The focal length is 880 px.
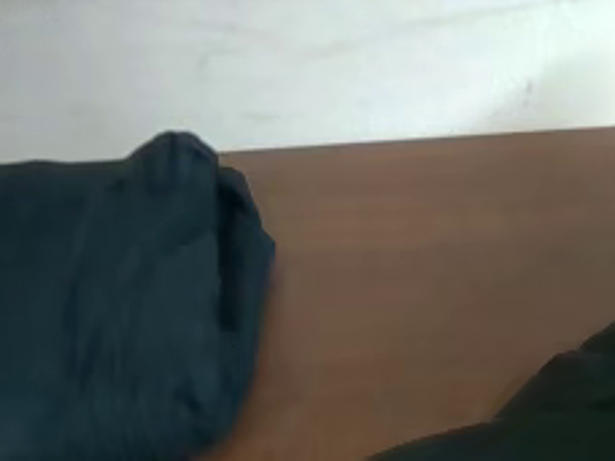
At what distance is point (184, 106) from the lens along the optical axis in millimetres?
615

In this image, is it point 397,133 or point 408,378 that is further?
point 397,133

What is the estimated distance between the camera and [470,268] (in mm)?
464

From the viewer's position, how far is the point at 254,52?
59.6 cm

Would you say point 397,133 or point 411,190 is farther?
point 397,133

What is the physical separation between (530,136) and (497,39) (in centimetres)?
7.2

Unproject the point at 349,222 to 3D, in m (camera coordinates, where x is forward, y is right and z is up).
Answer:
(0.523, 0.026, 0.005)

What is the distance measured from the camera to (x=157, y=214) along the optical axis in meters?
0.461

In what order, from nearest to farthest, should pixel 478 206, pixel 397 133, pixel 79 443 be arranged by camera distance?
pixel 79 443, pixel 478 206, pixel 397 133

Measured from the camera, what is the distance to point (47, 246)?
44.1cm

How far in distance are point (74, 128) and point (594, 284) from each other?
37.1 cm

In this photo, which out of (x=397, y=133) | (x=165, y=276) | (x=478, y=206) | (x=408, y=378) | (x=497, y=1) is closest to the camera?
(x=408, y=378)

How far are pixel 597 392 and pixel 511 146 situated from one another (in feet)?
0.885

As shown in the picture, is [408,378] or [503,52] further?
[503,52]

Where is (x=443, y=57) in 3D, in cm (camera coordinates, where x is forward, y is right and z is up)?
(59.4, 9.4, 11.7)

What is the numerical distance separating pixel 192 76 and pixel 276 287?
0.201 metres

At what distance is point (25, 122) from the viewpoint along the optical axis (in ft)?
2.045

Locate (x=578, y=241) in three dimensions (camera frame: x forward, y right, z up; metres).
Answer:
(0.478, 0.152, -0.006)

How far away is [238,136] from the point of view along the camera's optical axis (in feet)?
2.053

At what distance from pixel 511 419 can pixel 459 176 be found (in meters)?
0.238

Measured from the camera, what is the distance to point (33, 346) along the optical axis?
37.5cm

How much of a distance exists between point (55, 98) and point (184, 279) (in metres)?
0.254

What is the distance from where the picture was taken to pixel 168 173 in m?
0.488
